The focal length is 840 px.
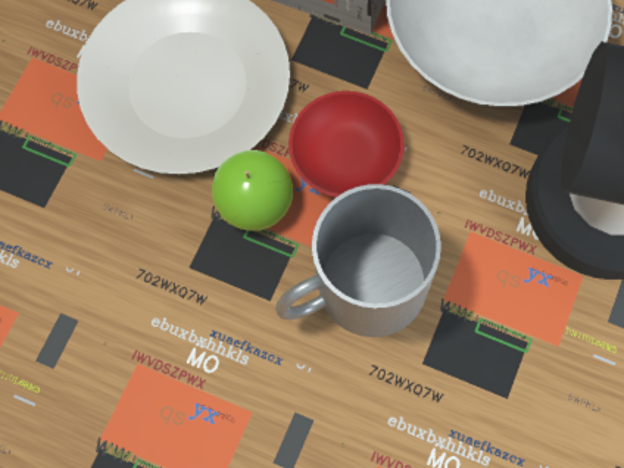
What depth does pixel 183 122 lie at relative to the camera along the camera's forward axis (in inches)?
28.60

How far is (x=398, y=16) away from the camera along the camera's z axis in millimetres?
713

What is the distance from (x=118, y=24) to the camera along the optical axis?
74.3 cm

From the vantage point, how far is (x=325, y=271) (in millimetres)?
682

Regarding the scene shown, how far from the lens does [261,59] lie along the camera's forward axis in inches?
28.84

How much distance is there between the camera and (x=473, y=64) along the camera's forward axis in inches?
28.77

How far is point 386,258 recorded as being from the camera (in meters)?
0.68

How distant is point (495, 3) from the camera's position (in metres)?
0.75

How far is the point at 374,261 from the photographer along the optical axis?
0.68 metres
